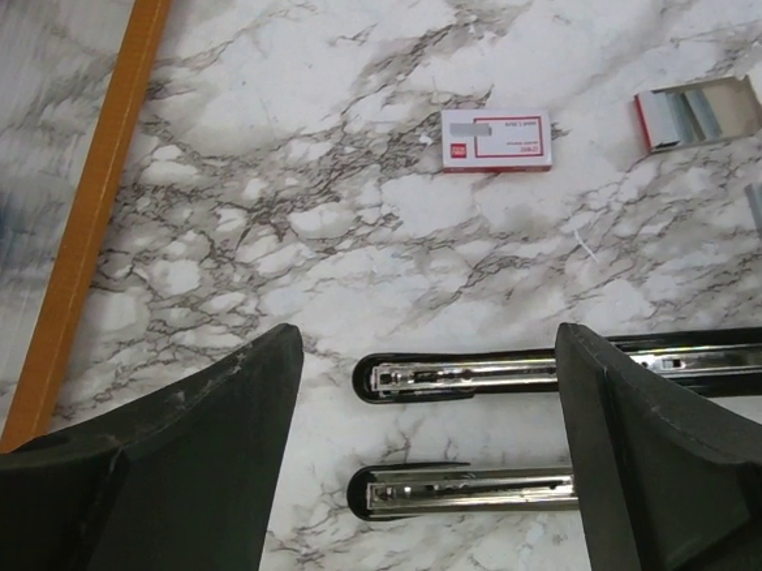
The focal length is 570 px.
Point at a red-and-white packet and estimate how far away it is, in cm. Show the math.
Location: (496, 141)
Endpoints: (441, 141), (549, 139)
Size in the image = √((549 - 441)² + (141 - 139)²) = 108 px
True size ≈ 6.7 cm
Depth = focal length × true size / size in the image = 570 × 6.7 / 108 = 35.4 cm
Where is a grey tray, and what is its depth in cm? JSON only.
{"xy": [698, 115], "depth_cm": 36.6}
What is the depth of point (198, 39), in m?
0.372
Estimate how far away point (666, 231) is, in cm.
35.4
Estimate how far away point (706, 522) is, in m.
0.065
